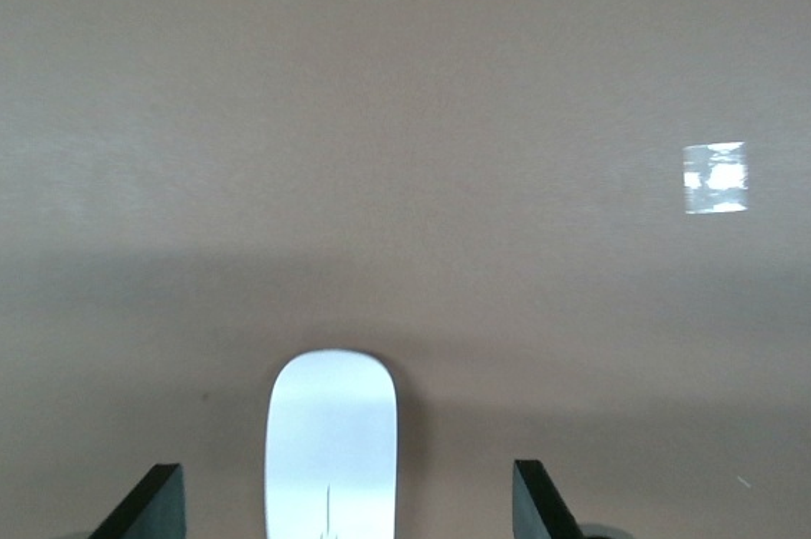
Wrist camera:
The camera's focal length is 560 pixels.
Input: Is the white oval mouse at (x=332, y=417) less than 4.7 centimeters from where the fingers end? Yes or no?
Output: No
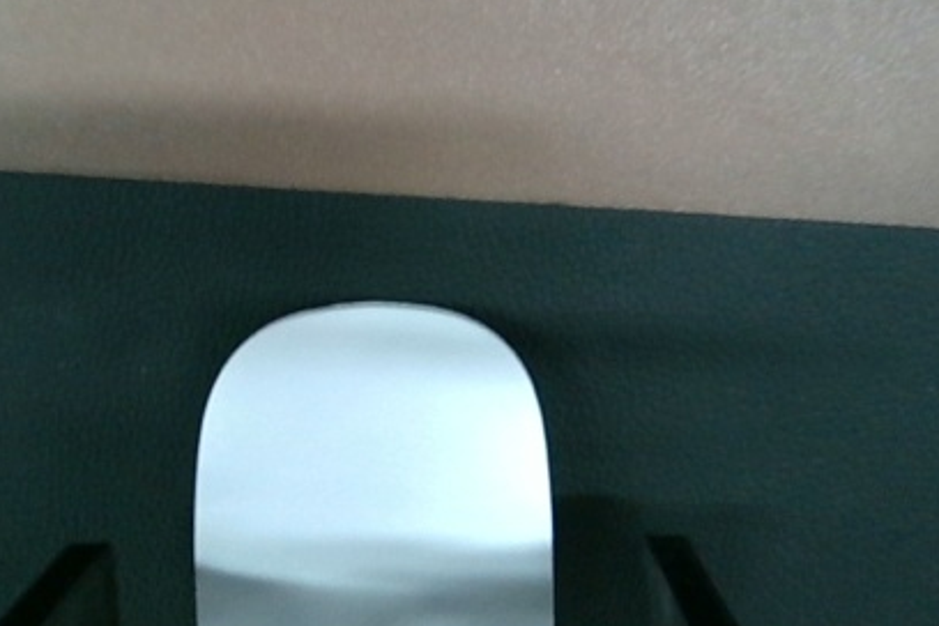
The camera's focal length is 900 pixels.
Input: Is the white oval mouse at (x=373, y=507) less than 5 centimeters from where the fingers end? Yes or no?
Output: Yes
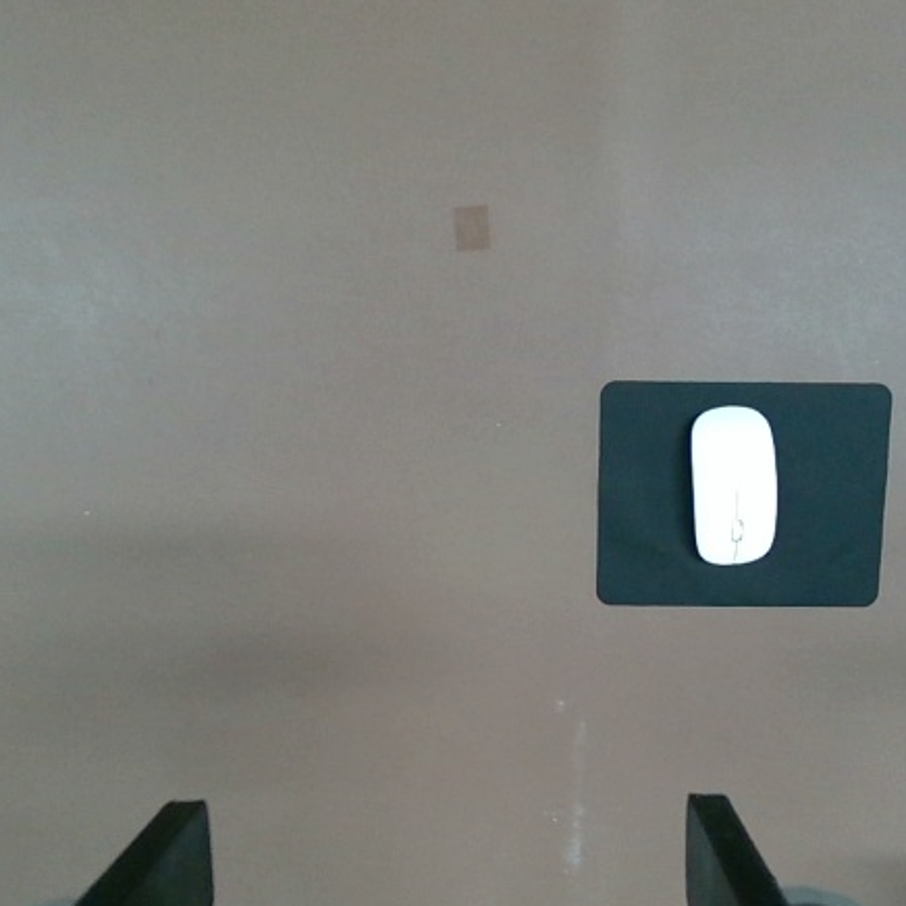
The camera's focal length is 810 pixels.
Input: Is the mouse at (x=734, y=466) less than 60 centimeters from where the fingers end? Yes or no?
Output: Yes
